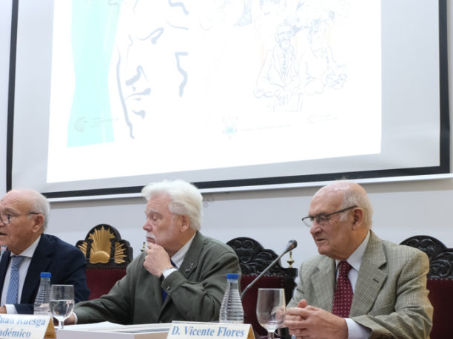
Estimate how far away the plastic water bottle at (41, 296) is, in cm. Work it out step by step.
Endpoints: (42, 272), (41, 314)
Actual span ≈ 11.9 cm
Span in the image = √((42 - 41)² + (314 - 272)²) = 42 px
Focal length ≈ 590 px
Distance from the camera = focal length × actual span / span in the image = 590 × 11.9 / 42 = 167.2 cm
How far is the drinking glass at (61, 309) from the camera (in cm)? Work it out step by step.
Endpoints: (62, 284), (61, 328)
Actual span ≈ 11.3 cm
Span in the image = √((62 - 61)² + (328 - 284)²) = 44 px
Distance from the camera = focal length × actual span / span in the image = 590 × 11.3 / 44 = 151.5 cm
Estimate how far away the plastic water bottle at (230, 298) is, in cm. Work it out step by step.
Endpoints: (232, 273), (231, 323)
Actual span ≈ 12.0 cm
Span in the image = √((232 - 231)² + (323 - 273)²) = 50 px
Distance from the camera = focal length × actual span / span in the image = 590 × 12.0 / 50 = 141.6 cm
